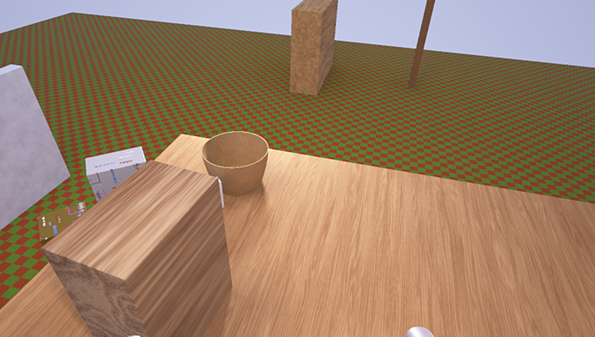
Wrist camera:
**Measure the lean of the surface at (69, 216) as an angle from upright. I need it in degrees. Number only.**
90

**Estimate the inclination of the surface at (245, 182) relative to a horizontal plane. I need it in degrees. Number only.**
78

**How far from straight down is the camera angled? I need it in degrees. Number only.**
54

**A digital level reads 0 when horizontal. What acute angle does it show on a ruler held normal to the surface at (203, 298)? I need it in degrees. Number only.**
0

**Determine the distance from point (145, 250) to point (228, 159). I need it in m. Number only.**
0.473

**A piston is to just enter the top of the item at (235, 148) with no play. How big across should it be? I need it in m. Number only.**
0.132

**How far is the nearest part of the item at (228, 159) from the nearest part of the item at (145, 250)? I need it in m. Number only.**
0.175

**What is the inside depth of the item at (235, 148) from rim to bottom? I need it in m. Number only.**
0.078

